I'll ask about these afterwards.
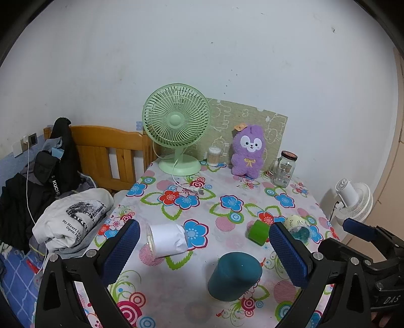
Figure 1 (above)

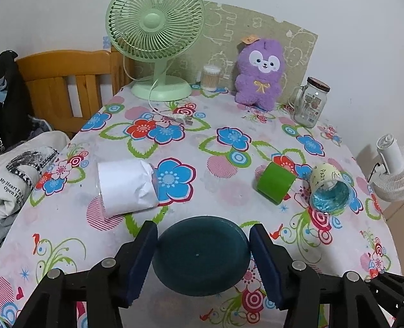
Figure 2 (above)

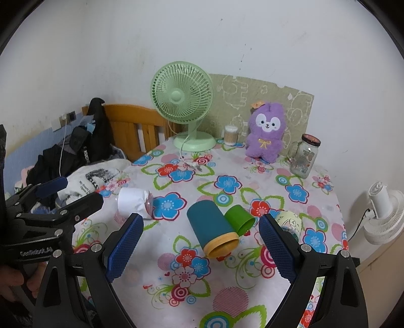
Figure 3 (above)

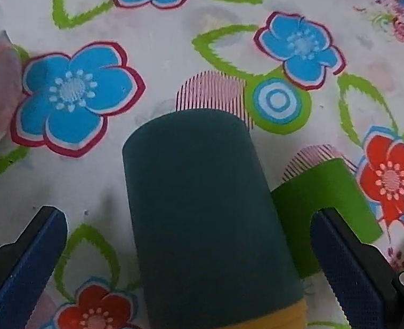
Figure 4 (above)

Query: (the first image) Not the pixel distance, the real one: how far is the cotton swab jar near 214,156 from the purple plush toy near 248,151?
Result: 158 mm
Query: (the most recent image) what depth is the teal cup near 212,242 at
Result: 123 mm
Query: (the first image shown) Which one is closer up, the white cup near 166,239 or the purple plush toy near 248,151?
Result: the white cup
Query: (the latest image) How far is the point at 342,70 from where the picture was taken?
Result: 245 mm
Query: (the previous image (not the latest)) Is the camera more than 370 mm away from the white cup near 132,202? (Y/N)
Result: N
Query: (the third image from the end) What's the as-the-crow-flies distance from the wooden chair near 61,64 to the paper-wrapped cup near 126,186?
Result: 677 mm
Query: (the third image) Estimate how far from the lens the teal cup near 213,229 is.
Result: 253 mm
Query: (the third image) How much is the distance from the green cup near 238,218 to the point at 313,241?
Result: 208 mm
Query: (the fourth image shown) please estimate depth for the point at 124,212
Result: 178 mm
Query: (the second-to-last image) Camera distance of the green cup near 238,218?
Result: 283 mm
